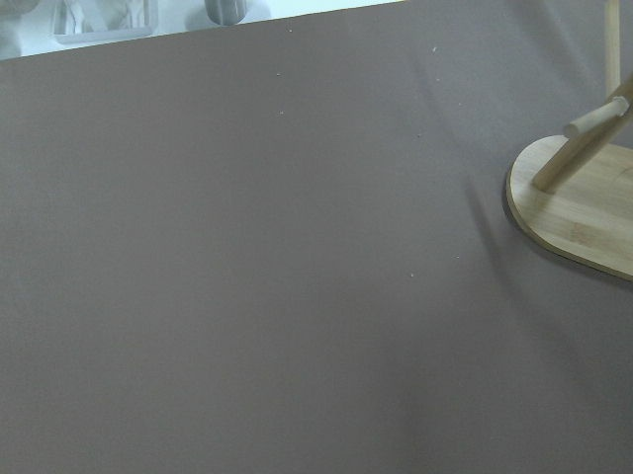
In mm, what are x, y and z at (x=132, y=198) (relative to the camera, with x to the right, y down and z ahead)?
(-173, -38, 430)

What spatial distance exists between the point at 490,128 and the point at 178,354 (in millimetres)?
370

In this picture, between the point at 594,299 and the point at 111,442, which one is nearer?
the point at 111,442

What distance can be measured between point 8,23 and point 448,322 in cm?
61.7

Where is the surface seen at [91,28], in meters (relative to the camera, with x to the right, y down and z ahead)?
(-0.276, -0.260, 0.561)

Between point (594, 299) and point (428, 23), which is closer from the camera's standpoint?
point (594, 299)

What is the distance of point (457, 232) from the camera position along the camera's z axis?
0.43 meters

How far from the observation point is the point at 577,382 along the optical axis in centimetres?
38.2

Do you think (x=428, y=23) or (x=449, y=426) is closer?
(x=449, y=426)

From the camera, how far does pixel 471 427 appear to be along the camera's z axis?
36.7 cm

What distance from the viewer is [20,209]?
0.42 m

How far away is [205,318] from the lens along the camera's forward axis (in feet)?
1.28

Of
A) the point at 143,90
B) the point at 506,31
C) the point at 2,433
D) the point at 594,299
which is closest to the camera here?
the point at 2,433

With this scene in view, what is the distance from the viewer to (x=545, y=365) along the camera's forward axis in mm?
387

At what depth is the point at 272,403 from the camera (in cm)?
36.8

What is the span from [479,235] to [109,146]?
1.197 ft

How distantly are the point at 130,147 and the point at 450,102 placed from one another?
329mm

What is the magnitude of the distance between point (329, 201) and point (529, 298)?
19.9 centimetres

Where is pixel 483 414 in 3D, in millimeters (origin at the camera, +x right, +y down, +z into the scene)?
(134, 141, 371)

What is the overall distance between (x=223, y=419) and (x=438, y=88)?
386 mm

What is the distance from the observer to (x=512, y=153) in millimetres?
463

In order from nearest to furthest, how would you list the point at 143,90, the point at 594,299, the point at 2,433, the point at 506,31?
the point at 2,433 < the point at 594,299 < the point at 143,90 < the point at 506,31

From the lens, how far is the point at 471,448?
0.36 metres
